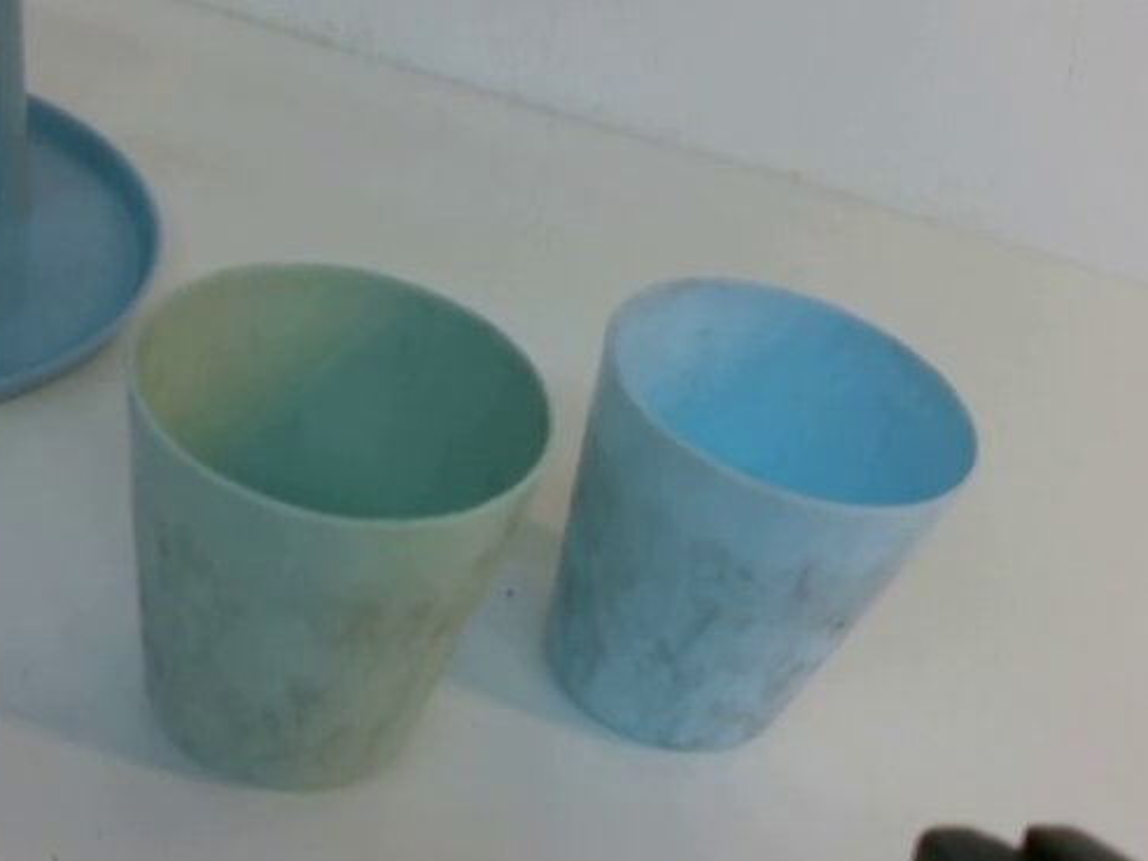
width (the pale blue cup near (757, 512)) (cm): 6.8
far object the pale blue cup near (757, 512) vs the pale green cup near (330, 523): pale blue cup
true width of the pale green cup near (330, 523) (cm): 6.7
